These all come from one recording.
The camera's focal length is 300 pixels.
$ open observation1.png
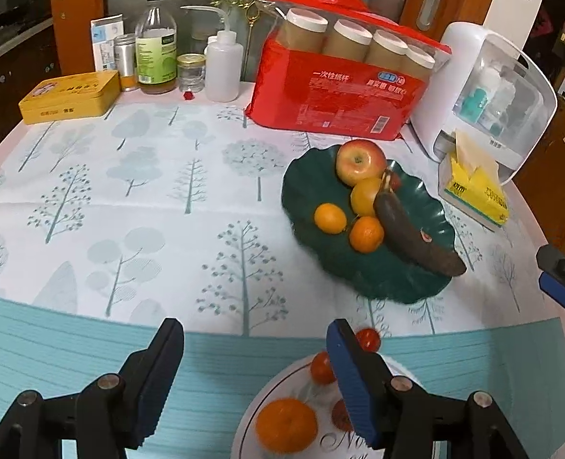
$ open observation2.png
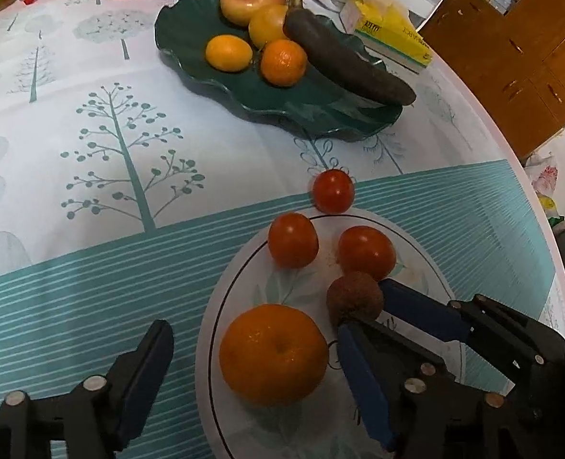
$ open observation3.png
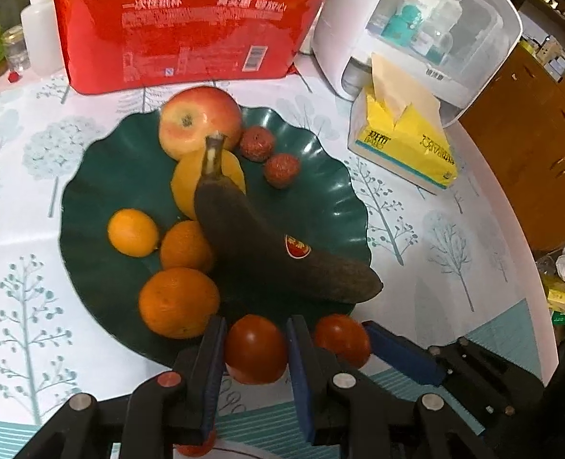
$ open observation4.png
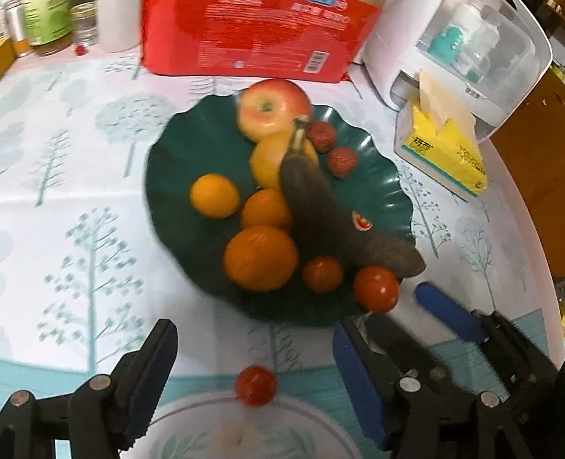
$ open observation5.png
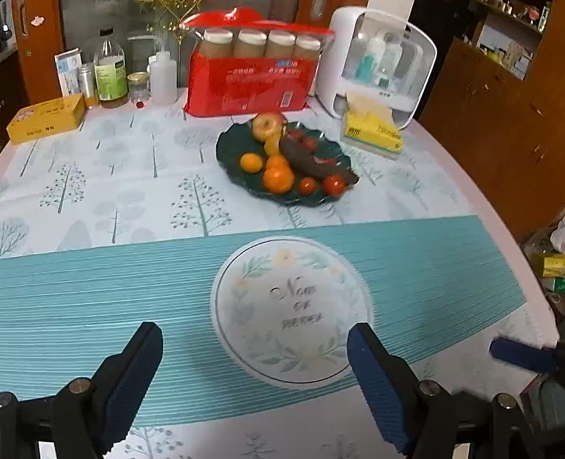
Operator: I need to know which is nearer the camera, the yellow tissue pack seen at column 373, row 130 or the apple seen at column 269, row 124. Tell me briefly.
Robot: It looks like the apple is nearer.
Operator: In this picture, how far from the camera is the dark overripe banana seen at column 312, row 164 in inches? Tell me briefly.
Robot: Maybe 17.9 inches.
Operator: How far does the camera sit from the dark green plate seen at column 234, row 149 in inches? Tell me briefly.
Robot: 20.0 inches, roughly.
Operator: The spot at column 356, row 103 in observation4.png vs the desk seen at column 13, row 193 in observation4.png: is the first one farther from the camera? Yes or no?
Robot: Yes
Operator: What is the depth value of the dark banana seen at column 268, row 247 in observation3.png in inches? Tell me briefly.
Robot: It's roughly 6.7 inches from the lens.
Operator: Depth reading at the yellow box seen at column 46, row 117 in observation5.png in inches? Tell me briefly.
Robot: It's 17.5 inches away.
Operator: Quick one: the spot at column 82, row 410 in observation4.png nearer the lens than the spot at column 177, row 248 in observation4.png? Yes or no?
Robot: Yes
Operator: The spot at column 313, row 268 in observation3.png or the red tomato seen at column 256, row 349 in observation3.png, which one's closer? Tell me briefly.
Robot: The red tomato seen at column 256, row 349 in observation3.png, by the look of it.
